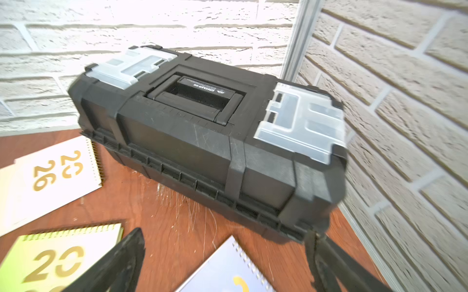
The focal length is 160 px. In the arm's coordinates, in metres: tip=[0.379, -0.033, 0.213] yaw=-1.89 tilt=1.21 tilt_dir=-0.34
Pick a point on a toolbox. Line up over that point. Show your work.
Toolbox: at (234, 135)
Going straight down, the gripper lands at: (219, 279)
Error right in the image ≈ 0.009 m
Error up in the image ≈ 0.108 m
Image right, in the arm's axes = (cos(yaw), sin(yaw)) = (cos(-1.89), sin(-1.89)) = (-0.314, -0.949)
Image up, in the arm's axes = (-sin(yaw), cos(yaw)) = (0.949, -0.314)
Move = error right * image right + error up * image up = 0.009 * (-0.314, -0.949) + 0.108 * (0.949, -0.314) = (0.100, -0.042) m
Target = tip + move = (0.379, -0.033) + (0.100, -0.042) = (0.479, -0.075) m
Distance to move = sqrt(0.100^2 + (-0.042)^2) = 0.108 m
Already lined up (within 0.02 m)? 0.108 >= 0.02, so no
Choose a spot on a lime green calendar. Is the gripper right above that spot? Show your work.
Lime green calendar: at (47, 259)
Going straight down, the gripper lands at: (219, 279)
Error right in the image ≈ -0.263 m
Error up in the image ≈ 0.018 m
Image right, in the arm's axes = (cos(yaw), sin(yaw)) = (cos(-1.89), sin(-1.89)) = (-0.314, -0.949)
Image up, in the arm's axes = (-sin(yaw), cos(yaw)) = (0.949, -0.314)
Move = error right * image right + error up * image up = -0.263 * (-0.314, -0.949) + 0.018 * (0.949, -0.314) = (0.100, 0.244) m
Target = tip + move = (0.379, -0.033) + (0.100, 0.244) = (0.479, 0.211) m
Distance to move = sqrt(0.100^2 + 0.244^2) = 0.264 m
Lined up (within 0.02 m)? 0.264 >= 0.02, so no
